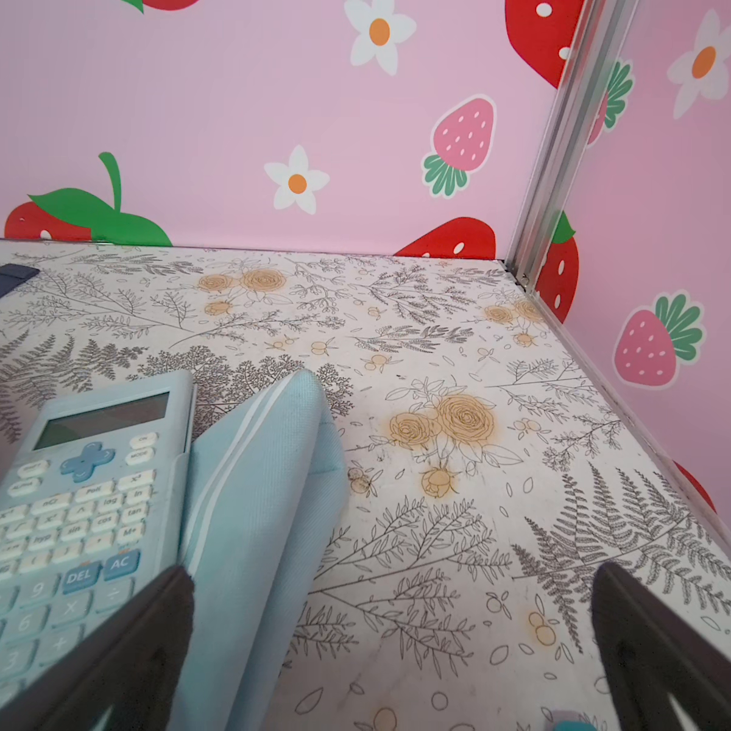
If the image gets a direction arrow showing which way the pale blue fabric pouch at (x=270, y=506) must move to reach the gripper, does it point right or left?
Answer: right
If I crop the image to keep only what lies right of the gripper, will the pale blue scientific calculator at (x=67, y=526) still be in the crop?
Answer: no
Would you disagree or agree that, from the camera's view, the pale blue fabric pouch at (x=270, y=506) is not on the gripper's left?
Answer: disagree
